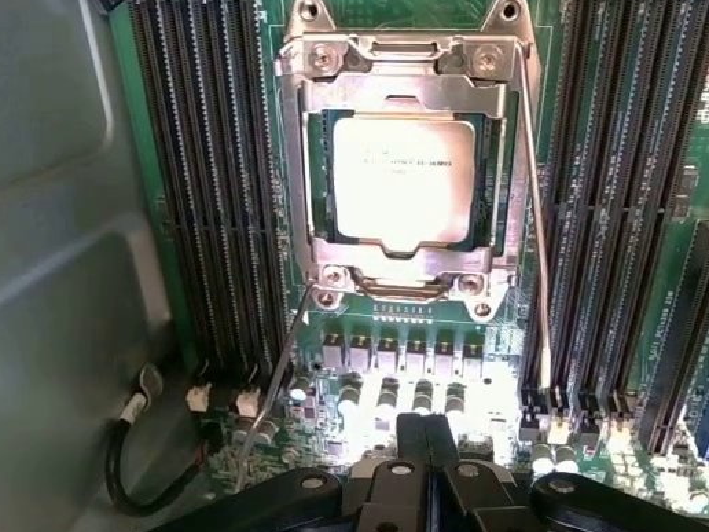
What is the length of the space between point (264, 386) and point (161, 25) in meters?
0.13

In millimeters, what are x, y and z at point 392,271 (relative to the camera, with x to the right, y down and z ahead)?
(13, 2, 180)

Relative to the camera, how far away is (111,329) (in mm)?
189

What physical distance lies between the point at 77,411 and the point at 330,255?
0.10 m

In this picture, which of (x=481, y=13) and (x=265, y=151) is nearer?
(x=481, y=13)

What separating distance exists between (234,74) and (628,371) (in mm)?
166

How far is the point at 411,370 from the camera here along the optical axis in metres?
0.20

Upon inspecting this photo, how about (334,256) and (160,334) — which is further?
(160,334)

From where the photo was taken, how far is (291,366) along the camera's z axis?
0.21m

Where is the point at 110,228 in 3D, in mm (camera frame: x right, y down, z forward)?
(-80, -12, 182)

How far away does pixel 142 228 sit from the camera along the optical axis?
19.8cm

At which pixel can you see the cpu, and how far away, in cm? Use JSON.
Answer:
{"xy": [403, 182], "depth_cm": 16.5}

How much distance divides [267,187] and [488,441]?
0.13 m

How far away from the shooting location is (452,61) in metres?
0.15

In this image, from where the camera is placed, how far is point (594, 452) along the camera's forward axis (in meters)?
0.21

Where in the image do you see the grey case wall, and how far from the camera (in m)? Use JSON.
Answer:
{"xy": [25, 219], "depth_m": 0.147}

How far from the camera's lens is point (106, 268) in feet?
0.60

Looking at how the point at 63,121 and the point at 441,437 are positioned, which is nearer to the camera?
the point at 441,437

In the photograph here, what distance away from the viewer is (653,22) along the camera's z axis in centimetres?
13.8
